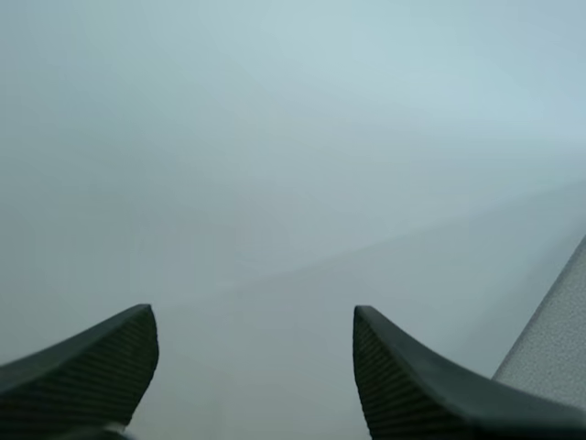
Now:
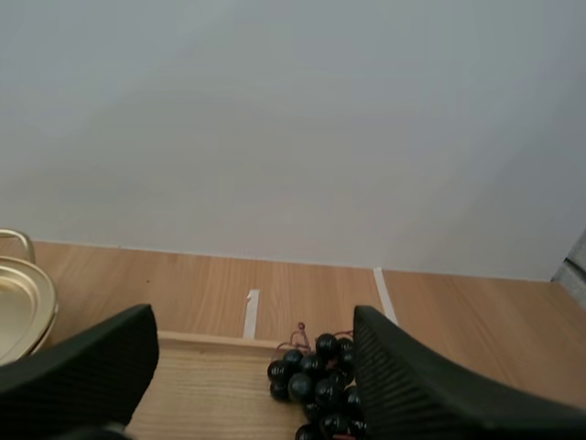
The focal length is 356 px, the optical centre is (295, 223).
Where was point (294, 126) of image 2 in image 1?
[154, 411]
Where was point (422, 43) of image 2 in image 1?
[275, 368]
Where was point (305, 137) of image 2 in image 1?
[163, 420]
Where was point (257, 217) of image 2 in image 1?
out of view
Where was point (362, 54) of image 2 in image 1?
[223, 369]
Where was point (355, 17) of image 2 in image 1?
[221, 346]
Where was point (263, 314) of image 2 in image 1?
out of view
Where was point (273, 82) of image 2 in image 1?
hidden
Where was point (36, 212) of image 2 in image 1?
out of view
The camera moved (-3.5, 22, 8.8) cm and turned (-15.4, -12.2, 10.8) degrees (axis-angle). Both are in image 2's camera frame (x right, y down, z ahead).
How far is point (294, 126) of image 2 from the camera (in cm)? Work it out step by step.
In image 1: (154, 411)
Lens distortion: small
Corrected for the turn = (154, 411) rotated by (15.4, 12.2, -10.8) degrees = (269, 309)
Parallax in y = 309 - 126 = 183 px
Pixels from centre = 309 - 223 = 86 px
Depth = (focal length · move down - pixels from centre · move ahead) / parallax = (356 · 22 - 86 · 8.8) / 183 = (7832 - 756.8) / 183 = 7075.2 / 183 = 38.7 cm
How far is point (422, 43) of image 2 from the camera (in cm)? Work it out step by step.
In image 1: (275, 368)
Lens distortion: small
Corrected for the turn = (275, 368) rotated by (15.4, 12.2, -10.8) degrees = (368, 261)
Parallax in y = 261 - 43 = 218 px
Pixels from centre = 261 - 223 = 38 px
Depth = (focal length · move down - pixels from centre · move ahead) / parallax = (356 · 22 - 38 · 8.8) / 218 = (7832 - 334.4) / 218 = 7497.6 / 218 = 34.4 cm
